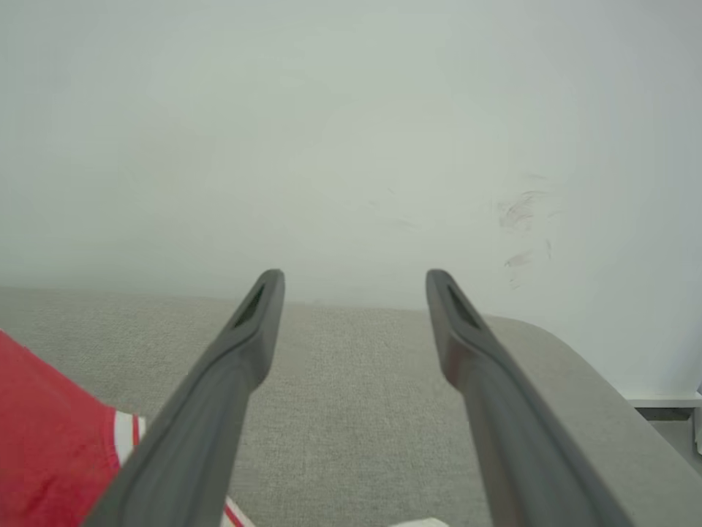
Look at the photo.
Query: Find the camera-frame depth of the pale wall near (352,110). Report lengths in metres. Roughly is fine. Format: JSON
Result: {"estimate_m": 0.53}
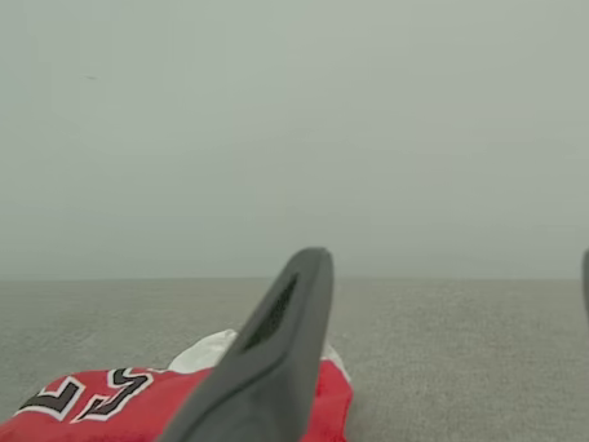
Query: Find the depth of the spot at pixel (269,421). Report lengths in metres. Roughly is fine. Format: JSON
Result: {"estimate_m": 0.09}
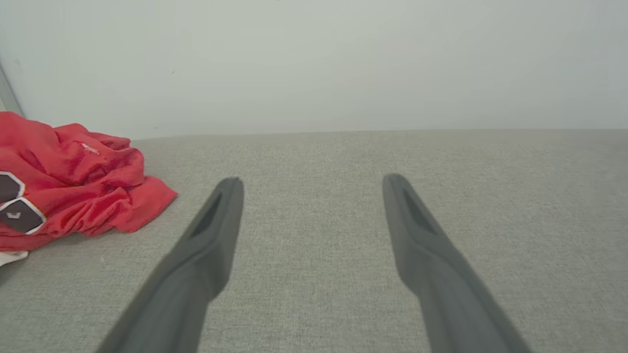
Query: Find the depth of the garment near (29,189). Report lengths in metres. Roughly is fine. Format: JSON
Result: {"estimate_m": 0.30}
